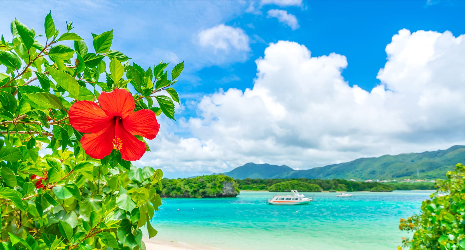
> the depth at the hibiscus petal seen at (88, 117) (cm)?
about 41.8 centimetres
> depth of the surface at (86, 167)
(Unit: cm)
about 45.1 centimetres
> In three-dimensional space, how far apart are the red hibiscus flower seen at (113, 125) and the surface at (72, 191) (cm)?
about 12.1 centimetres
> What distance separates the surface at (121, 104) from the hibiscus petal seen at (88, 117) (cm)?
about 4.9 centimetres
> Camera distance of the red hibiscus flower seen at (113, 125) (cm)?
about 42.1 centimetres
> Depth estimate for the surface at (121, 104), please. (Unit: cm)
about 41.7 centimetres
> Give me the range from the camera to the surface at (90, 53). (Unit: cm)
about 43.4 centimetres
